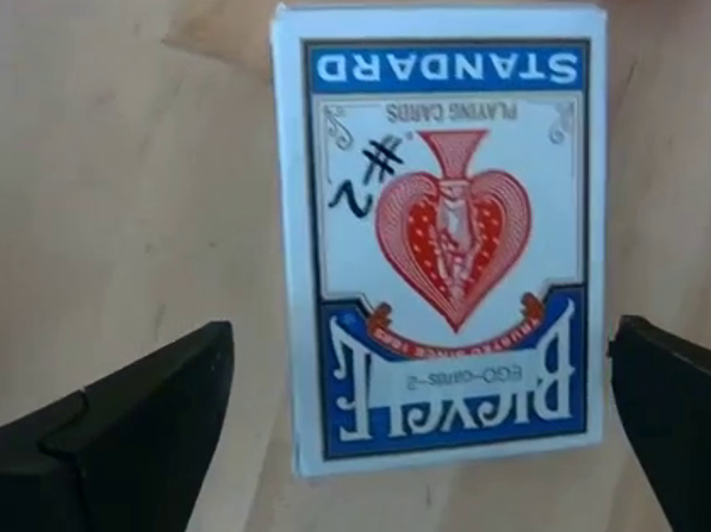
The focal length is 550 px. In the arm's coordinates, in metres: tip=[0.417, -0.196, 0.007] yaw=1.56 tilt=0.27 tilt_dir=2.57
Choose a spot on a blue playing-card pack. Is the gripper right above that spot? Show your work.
Blue playing-card pack: pixel (442, 226)
Spot straight below the gripper: (420, 340)
Offset right in the picture ≈ 0.004 m
Offset up in the picture ≈ 0.022 m
Picture right, in the arm's axes = (cos(yaw), sin(yaw)) = (cos(1.56), sin(1.56)) = (0.011, 1.000)
Picture up, in the arm's axes = (-sin(yaw), cos(yaw)) = (-1.000, 0.011)
Move = offset right * picture right + offset up * picture up = 0.004 * (0.011, 1.000) + 0.022 * (-1.000, 0.011) = (-0.022, 0.004) m
Target = tip + move = (0.417, -0.196) + (-0.022, 0.004) = (0.395, -0.192) m
Length of the move = sqrt((-0.022)^2 + 0.004^2) = 0.022 m
Lined up (within 0.02 m)? 0.022 >= 0.02, so no
